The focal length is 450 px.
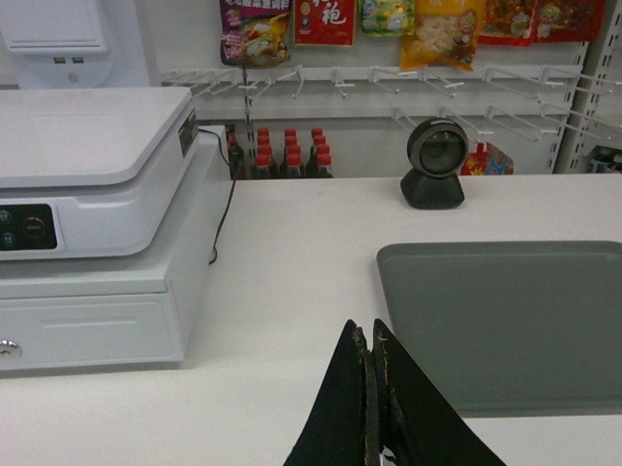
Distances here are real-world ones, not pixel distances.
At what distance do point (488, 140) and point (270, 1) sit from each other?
2.256ft

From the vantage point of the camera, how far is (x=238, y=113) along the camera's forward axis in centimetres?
116.0

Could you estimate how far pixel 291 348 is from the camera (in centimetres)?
43.5

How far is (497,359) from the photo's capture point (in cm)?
41.7

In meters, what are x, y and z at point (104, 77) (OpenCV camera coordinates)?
(-0.283, -0.214, 0.615)

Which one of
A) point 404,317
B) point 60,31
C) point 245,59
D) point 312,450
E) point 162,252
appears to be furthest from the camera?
point 245,59

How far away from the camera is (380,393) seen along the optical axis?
0.273 ft

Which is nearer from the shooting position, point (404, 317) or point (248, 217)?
point (404, 317)

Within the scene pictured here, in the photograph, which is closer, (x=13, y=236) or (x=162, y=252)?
(x=13, y=236)

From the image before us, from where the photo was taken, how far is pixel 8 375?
1.327 feet

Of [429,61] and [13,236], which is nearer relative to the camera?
[13,236]

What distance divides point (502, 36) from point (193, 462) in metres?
1.128

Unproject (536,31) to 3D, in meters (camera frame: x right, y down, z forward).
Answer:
(0.553, -0.495, 1.067)

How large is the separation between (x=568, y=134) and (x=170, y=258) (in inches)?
49.46

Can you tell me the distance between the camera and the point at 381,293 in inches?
20.01

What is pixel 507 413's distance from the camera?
0.367 metres

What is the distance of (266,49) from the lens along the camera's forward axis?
1.038 m

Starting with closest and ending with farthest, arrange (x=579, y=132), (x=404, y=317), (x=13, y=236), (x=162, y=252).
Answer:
1. (x=13, y=236)
2. (x=162, y=252)
3. (x=404, y=317)
4. (x=579, y=132)

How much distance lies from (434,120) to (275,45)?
1.745ft

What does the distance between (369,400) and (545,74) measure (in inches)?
50.91

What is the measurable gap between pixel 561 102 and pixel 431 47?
16.63 inches

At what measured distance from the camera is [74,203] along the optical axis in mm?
332

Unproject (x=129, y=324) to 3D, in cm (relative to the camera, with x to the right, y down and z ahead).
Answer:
(-15.2, 7.7, 37.6)
